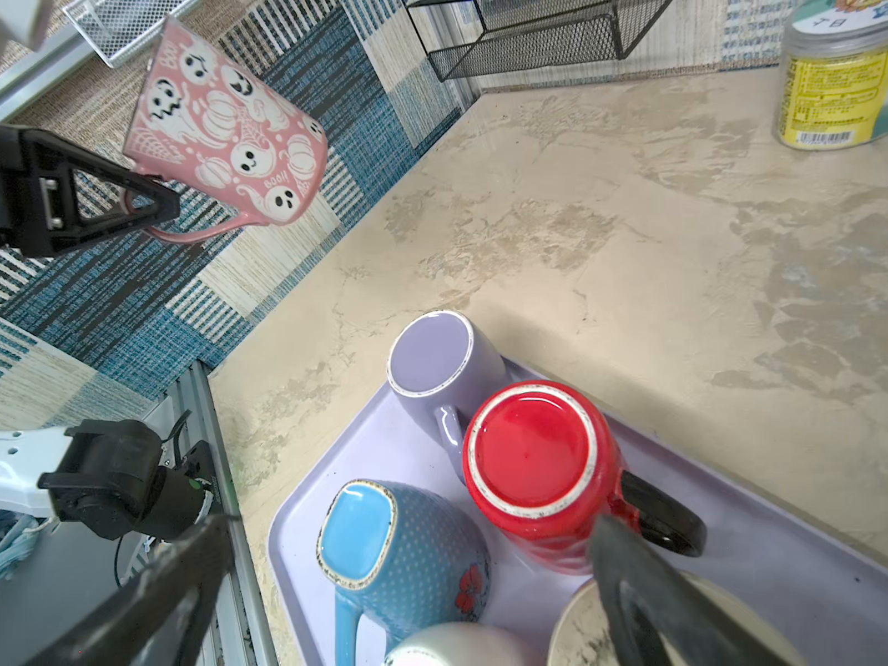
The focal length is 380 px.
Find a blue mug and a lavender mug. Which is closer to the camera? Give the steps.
Blue mug: at (402, 556), depth ≈ 19.6 cm
Lavender mug: at (447, 371), depth ≈ 26.1 cm
Comparison: 19.6 < 26.1
Answer: blue mug
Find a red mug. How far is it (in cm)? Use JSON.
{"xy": [546, 475], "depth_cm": 19.1}
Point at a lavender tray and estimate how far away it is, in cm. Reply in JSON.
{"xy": [854, 616], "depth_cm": 17.1}
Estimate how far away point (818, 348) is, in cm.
23.7
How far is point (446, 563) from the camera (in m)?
0.216
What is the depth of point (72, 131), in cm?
49.9
